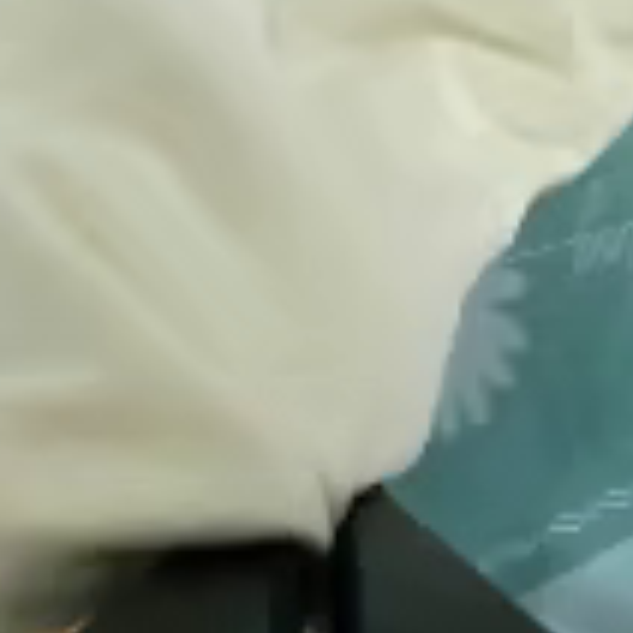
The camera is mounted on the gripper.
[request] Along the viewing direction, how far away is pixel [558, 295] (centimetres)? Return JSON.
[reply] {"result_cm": 58.7}
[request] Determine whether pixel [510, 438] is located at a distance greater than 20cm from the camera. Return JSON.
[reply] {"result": true}
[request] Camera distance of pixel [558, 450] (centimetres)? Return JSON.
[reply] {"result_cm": 57.7}
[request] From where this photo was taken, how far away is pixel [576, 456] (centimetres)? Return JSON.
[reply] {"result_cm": 58.4}
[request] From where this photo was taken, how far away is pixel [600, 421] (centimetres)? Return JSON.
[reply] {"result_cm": 59.7}
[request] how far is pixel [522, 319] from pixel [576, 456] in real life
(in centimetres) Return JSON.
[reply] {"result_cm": 6.3}
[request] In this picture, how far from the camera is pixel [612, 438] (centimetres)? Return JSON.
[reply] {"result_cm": 60.2}
